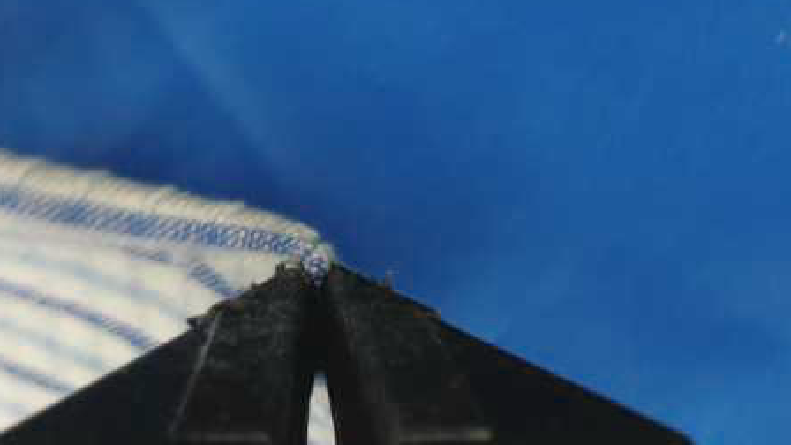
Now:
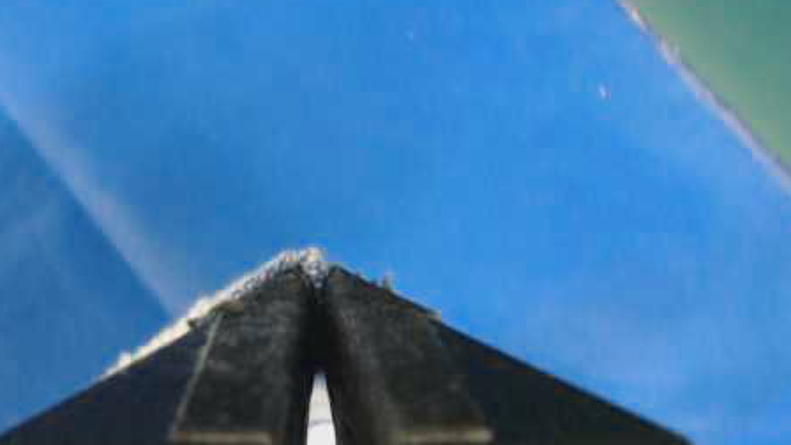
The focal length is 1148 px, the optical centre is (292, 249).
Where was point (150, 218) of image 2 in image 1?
[316, 151]
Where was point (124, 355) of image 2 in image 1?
hidden
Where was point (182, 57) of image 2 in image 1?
out of view
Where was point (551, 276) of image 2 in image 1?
[725, 217]
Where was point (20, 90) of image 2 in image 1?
[191, 27]
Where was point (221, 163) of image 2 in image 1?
[387, 99]
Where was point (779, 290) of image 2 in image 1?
out of view
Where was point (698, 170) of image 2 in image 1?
out of view
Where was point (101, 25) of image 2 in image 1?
out of view
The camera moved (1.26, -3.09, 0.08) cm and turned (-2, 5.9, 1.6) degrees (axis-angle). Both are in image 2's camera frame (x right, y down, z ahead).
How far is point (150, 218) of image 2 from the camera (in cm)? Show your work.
Match in image 1: (316, 151)
Lens distortion: small
Corrected for the turn = (316, 151) rotated by (2, -5.9, -1.6) degrees = (194, 111)
Disparity in y = 111 - 218 = -107 px
Pixels from centre = 111 - 249 = -138 px
Depth = (focal length * move down - pixels from centre * move ahead) / disparity = (1148 * (-3.09) - (-138) * 0.08) / (-107) = (-3547.32 - (-11.04)) / (-107) = -3536.28 / (-107) = 33.0 cm
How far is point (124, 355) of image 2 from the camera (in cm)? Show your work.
Match in image 1: hidden, so can't triangulate
Depth: about 31.9 cm
